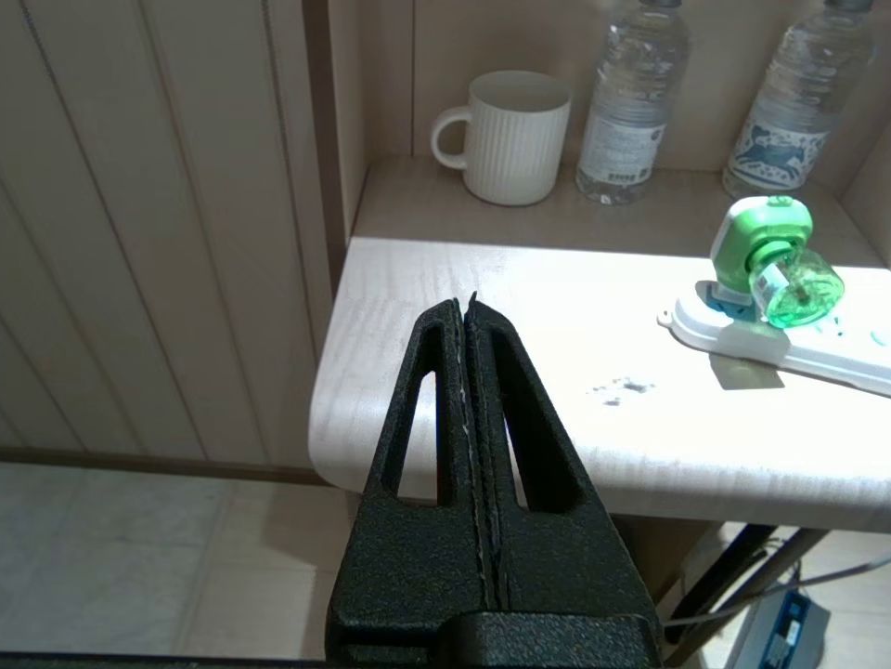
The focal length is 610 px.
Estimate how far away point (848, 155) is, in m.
0.57
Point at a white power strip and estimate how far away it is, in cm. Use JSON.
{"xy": [830, 349], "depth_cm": 40.9}
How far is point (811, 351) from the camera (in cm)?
41.0
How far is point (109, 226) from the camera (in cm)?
82.0
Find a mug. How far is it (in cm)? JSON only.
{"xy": [496, 170], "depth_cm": 55.2}
